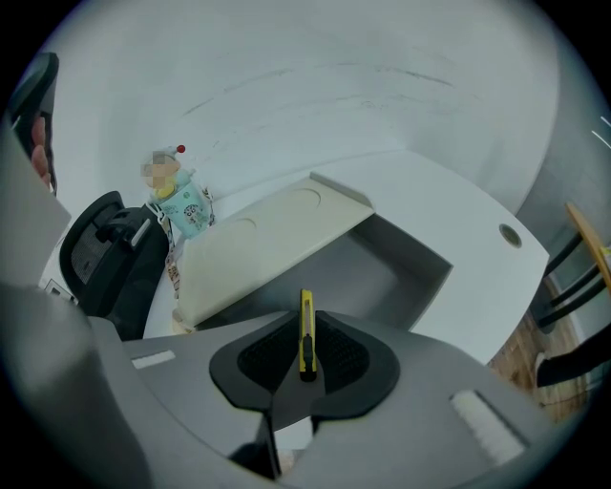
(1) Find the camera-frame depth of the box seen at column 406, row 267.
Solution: 6.3 inches
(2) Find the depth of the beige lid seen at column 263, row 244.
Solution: 6.0 inches
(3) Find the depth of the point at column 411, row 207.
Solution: 9.8 inches
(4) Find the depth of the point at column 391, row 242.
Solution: 6.3 inches
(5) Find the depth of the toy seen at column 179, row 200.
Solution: 7.2 inches
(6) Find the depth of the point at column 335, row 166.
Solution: 17.1 inches
